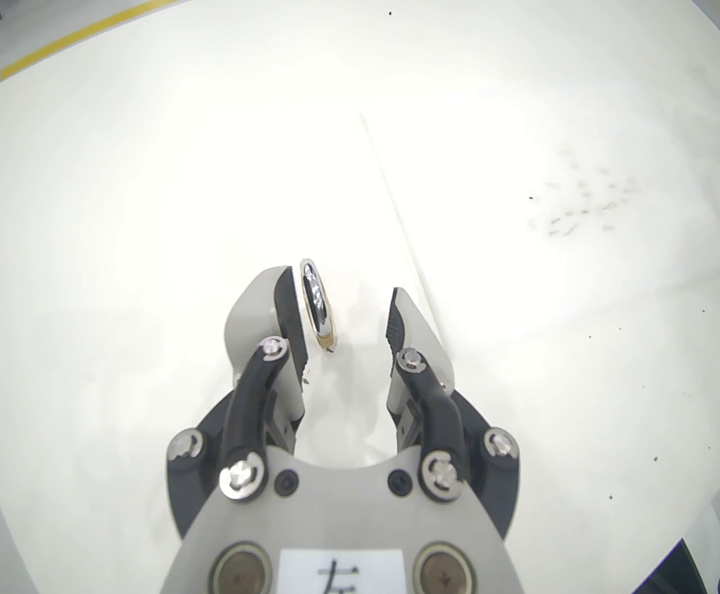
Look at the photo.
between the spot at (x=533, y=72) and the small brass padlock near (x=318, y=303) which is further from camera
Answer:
The spot at (x=533, y=72)
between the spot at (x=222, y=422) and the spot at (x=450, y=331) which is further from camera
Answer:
The spot at (x=450, y=331)
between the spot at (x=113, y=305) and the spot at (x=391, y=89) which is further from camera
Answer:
The spot at (x=391, y=89)
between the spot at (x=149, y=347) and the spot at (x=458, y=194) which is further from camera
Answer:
The spot at (x=458, y=194)
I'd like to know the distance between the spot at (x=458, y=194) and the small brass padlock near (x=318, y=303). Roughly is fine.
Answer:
Approximately 147 mm
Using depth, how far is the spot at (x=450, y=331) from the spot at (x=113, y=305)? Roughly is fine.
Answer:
Approximately 218 mm
